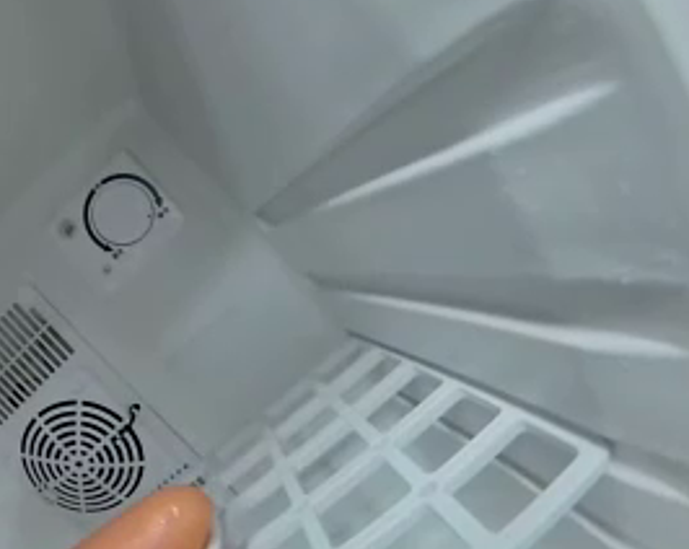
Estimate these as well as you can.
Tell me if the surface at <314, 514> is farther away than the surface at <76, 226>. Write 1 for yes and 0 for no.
0
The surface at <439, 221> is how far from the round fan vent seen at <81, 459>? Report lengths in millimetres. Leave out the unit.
229
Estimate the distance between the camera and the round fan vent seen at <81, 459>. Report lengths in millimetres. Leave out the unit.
179
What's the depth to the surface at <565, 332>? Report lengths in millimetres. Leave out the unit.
80
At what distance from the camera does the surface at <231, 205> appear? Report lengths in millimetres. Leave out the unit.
218
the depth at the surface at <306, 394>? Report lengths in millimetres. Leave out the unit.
207
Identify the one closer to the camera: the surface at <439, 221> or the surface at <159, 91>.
surface at <439, 221>
